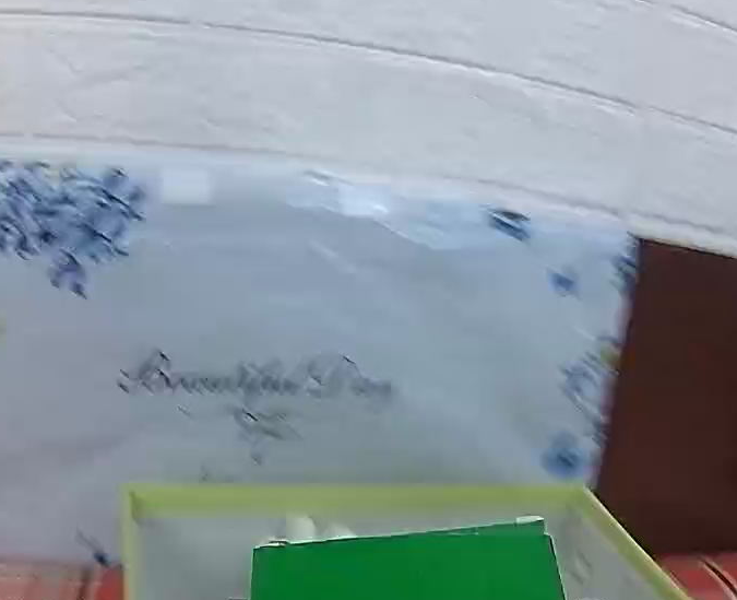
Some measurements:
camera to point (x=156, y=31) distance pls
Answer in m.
about 0.451 m
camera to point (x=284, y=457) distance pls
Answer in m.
about 0.501 m
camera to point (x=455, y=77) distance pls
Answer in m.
about 0.492 m
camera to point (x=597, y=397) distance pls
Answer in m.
about 0.536 m
